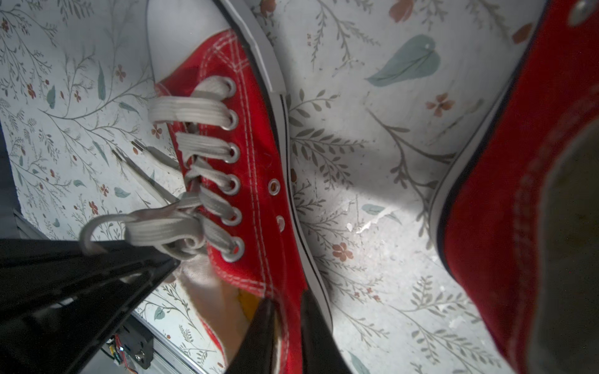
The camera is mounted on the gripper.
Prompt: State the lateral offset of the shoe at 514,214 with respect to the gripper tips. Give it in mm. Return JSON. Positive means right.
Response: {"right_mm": 64}

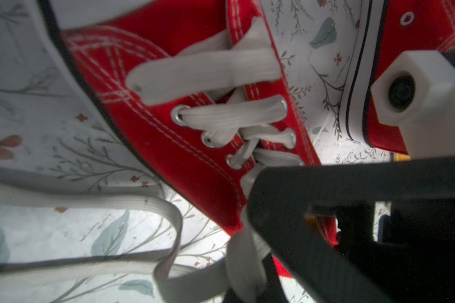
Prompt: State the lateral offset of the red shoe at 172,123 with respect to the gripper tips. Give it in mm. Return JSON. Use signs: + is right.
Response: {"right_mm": -36}

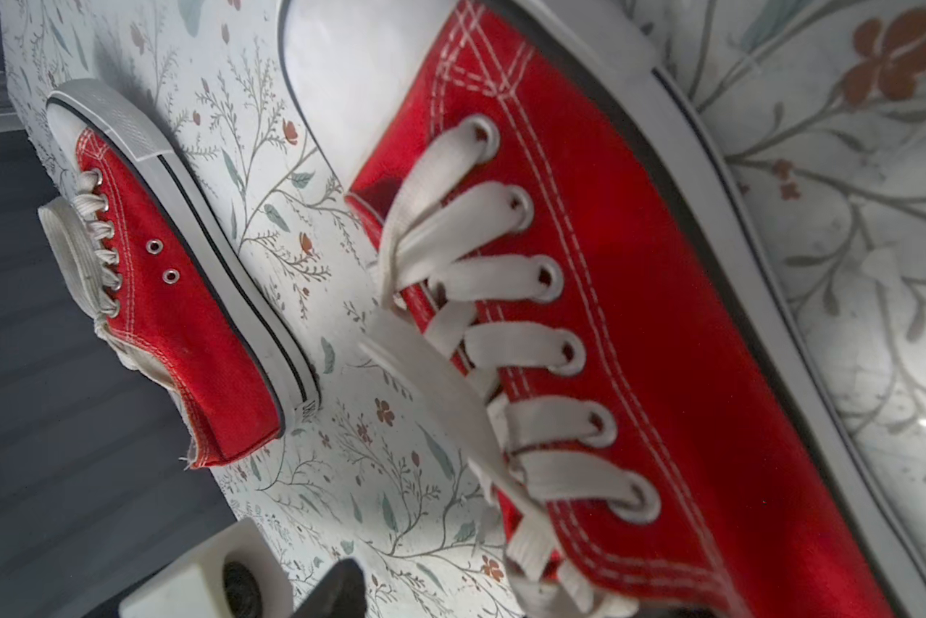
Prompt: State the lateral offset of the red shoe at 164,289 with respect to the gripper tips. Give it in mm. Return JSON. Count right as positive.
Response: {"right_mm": -197}

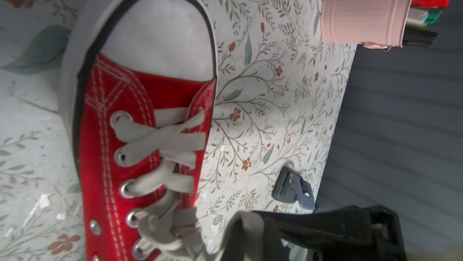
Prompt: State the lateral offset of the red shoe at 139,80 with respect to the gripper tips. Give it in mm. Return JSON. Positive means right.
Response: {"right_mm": -55}

